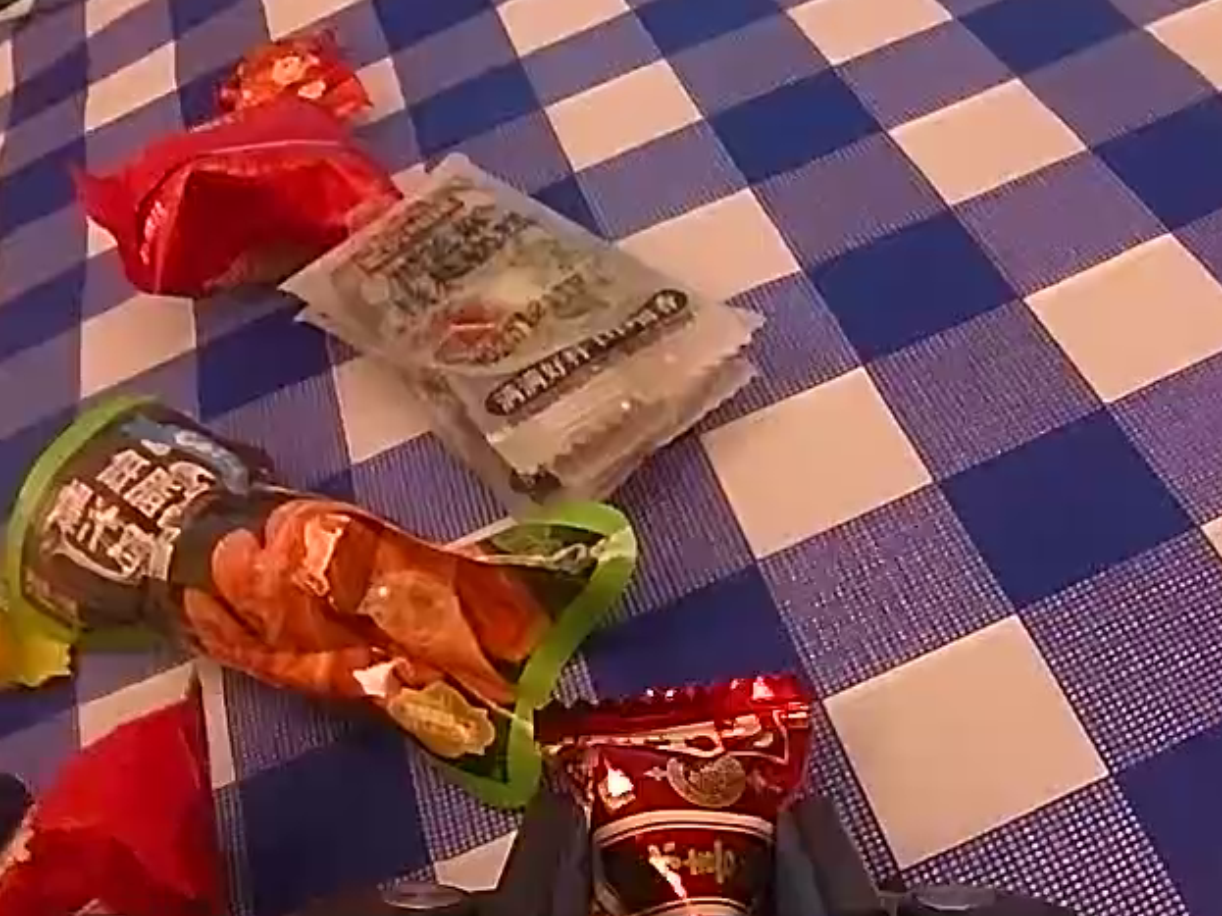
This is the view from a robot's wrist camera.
If the arm was aimed at the dark red candy packet @ <689, 893> but stopped at the red wrapped snack, on which side of its target did it miss, left or right?
left
If the dark red candy packet @ <689, 893> got shoved toward the red wrapped snack, would it move to the right from the camera's view?
no
When a scanner sweeps this picture from top to bottom, does it reach the green-edged snack pouch later than the red wrapped snack?
yes
A curtain is lowered over the photo from its top edge. Which of the dark red candy packet @ <689, 893> or the red wrapped snack gets covered first?
the red wrapped snack
If I pad the canvas so the green-edged snack pouch ends up centred, which side needs the extra padding, right or left?
left
To move the view from the green-edged snack pouch over to the grey sachet @ <528, 324>, should the frame pan right or left?
right
